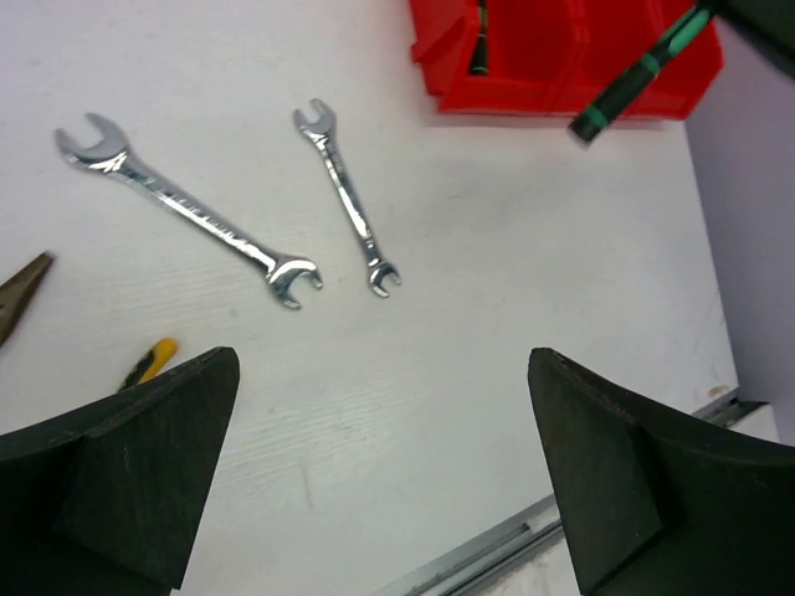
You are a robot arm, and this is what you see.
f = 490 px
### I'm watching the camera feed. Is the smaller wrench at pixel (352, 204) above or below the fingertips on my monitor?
In the photo, the smaller wrench at pixel (352, 204) is above the fingertips.

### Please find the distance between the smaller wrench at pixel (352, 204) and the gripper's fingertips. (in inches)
It measures 9.0 inches.

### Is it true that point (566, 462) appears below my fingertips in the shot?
Yes.

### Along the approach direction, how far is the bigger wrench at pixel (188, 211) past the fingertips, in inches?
Around 5.9 inches forward.

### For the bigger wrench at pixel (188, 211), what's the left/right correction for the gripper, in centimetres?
12.5 centimetres to the left, more or less.

